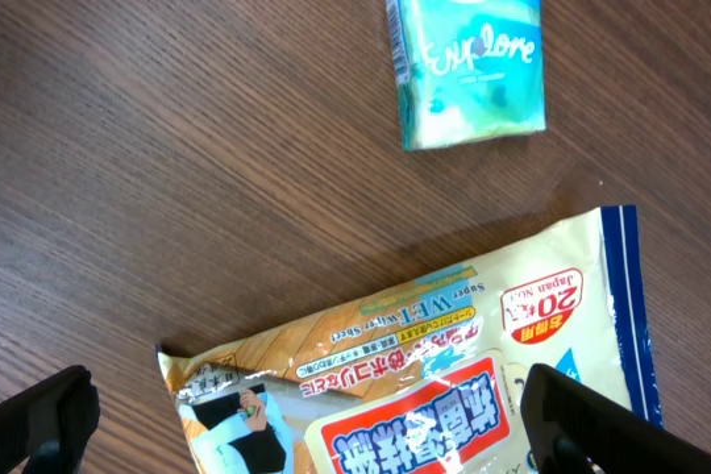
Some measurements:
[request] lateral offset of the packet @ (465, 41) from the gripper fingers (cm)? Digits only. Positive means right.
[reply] +5.8
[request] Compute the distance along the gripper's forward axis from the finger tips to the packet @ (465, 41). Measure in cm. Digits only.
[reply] 10.2
